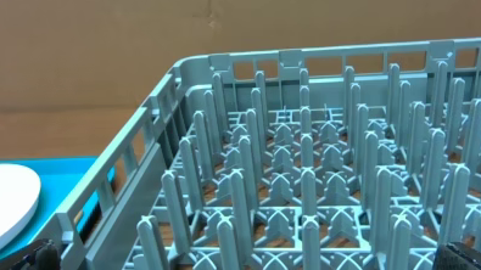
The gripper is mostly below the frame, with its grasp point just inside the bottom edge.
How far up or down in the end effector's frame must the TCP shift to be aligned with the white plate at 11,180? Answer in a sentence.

The up/down move of the end effector in its own frame that lines it up with the white plate at 11,180 is 16.8 centimeters down.

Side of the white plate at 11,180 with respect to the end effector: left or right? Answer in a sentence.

Compared with the jaws, the white plate at 11,180 is off to the left.

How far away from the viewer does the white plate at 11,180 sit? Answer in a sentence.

The white plate at 11,180 lies at roughly 42.5 centimeters from the camera.

